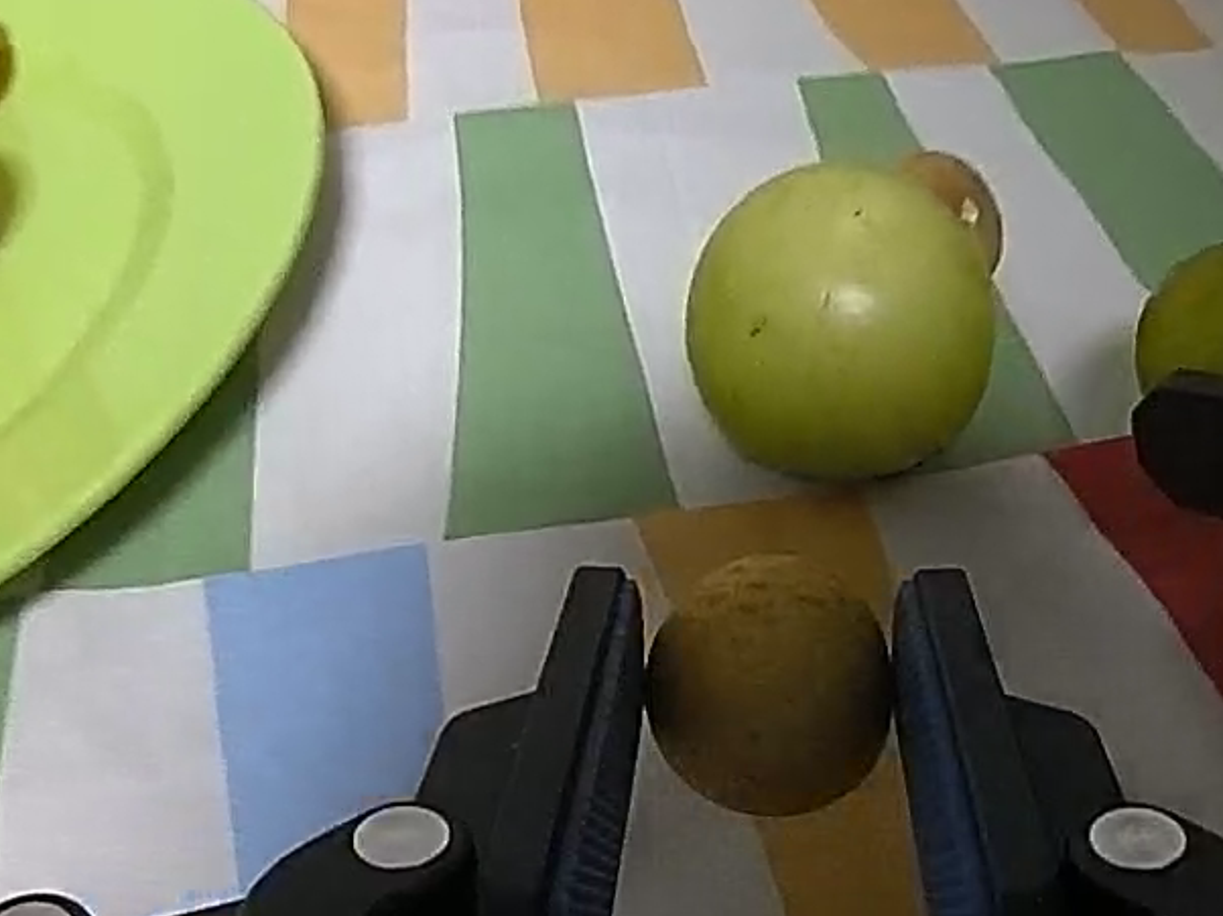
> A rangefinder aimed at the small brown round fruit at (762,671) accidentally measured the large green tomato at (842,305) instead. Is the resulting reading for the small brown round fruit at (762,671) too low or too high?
too high
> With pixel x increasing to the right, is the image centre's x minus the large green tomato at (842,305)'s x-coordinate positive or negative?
negative
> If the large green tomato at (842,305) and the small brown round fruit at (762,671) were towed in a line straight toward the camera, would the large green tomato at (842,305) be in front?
no
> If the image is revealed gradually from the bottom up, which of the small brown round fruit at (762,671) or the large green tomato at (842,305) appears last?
the large green tomato
